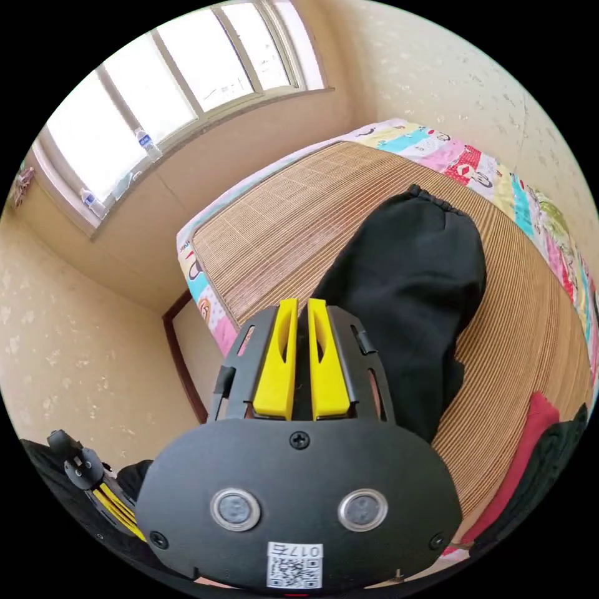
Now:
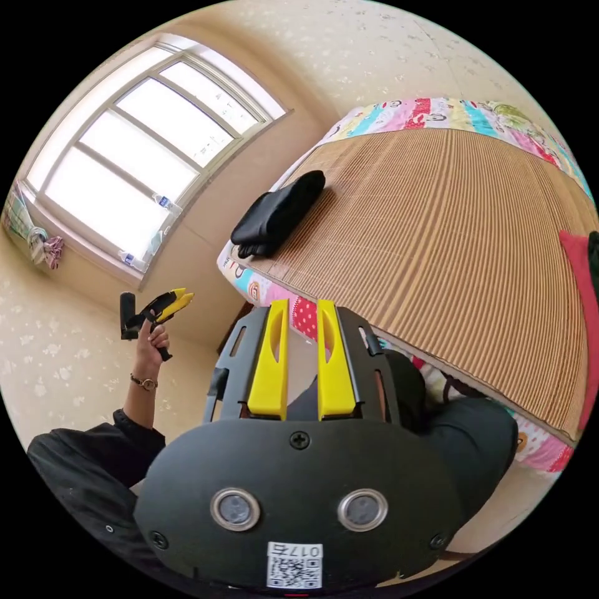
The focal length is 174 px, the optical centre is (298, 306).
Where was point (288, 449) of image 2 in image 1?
on the gripper
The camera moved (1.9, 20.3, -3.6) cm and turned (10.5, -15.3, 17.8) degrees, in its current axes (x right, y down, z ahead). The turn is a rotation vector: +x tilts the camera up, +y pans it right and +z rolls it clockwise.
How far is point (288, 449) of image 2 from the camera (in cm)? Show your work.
In image 1: it moves with the camera, so can't triangulate
Estimated depth: about 4.2 cm
